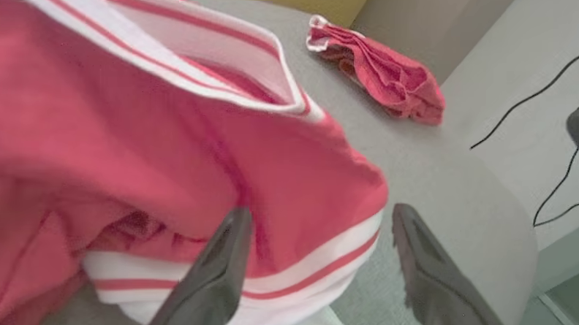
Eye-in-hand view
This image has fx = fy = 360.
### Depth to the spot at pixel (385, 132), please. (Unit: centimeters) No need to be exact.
Around 38 centimeters

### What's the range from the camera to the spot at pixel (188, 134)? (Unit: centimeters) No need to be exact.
Around 12 centimeters

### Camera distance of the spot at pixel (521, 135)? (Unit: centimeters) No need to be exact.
Around 89 centimeters

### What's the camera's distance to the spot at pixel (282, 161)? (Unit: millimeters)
Around 133 millimeters

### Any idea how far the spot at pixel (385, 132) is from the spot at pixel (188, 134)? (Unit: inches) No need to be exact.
Around 12 inches

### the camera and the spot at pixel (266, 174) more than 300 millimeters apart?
No

